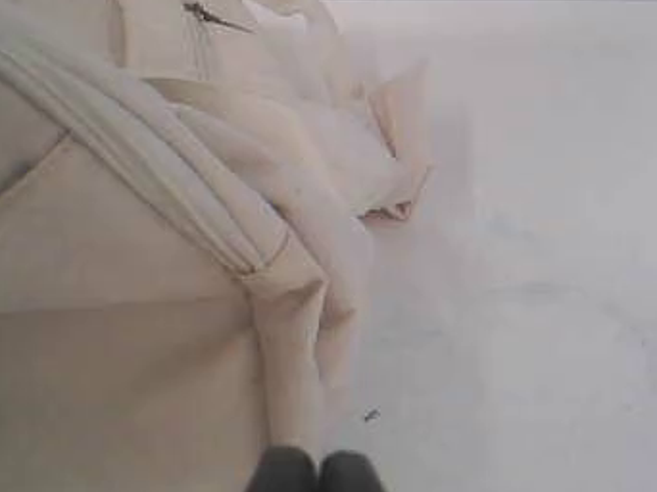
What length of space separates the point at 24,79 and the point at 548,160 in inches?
14.58

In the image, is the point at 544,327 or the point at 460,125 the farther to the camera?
the point at 460,125

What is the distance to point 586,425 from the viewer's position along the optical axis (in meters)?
0.360

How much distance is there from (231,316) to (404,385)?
0.424 ft

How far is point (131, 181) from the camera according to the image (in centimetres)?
22.5

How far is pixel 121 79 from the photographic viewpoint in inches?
9.08

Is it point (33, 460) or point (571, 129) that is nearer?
point (33, 460)

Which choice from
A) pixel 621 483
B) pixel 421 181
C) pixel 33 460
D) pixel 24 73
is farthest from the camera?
pixel 421 181

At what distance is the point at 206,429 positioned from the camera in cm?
27.2

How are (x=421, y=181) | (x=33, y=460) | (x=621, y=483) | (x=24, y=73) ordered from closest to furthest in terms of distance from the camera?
(x=24, y=73) < (x=33, y=460) < (x=621, y=483) < (x=421, y=181)

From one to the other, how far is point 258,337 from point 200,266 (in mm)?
34

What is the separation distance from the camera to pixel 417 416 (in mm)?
363

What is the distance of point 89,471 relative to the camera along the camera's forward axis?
10.41 inches

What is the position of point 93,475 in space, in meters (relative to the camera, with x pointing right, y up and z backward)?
(-0.066, -0.065, -0.265)

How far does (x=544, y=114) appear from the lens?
570mm

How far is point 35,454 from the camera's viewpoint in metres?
0.260

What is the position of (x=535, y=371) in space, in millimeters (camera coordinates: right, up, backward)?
(84, -51, -385)

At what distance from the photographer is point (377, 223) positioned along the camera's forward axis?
47.4 centimetres

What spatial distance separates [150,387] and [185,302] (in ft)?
0.088

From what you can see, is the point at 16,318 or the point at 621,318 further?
the point at 621,318

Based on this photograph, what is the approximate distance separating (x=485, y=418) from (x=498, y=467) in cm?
2.5

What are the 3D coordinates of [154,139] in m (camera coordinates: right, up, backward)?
(-0.042, 0.025, -0.226)
